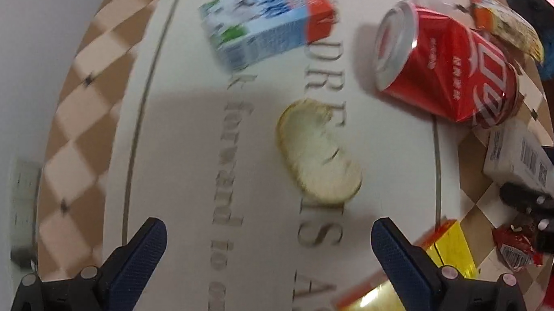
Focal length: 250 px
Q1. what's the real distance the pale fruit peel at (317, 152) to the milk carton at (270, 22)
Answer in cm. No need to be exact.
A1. 9

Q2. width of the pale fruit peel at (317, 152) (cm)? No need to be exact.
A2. 4

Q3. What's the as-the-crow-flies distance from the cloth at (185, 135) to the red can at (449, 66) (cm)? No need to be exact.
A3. 18

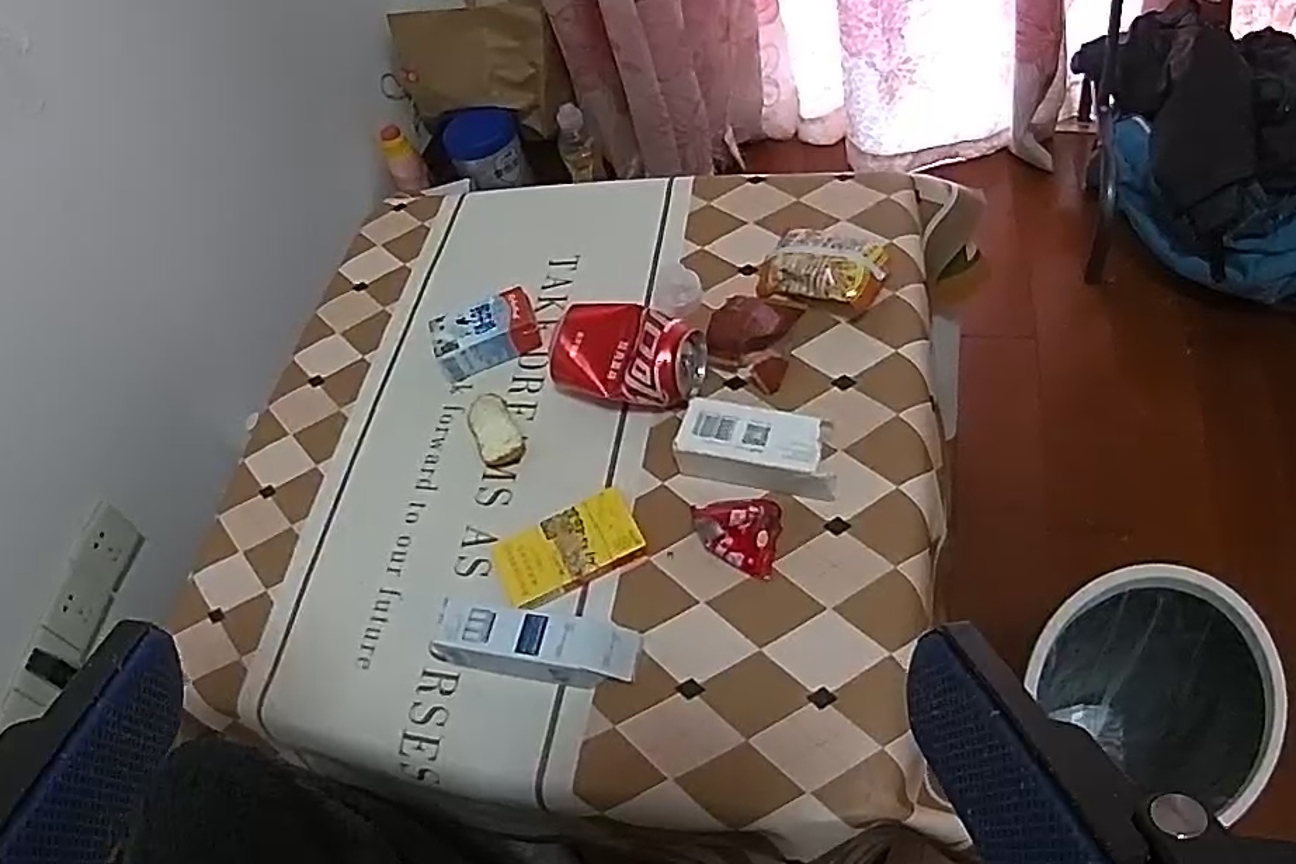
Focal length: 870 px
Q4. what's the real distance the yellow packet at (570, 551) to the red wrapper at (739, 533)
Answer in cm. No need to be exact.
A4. 12

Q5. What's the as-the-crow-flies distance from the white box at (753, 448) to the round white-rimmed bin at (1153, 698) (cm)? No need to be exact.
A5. 54

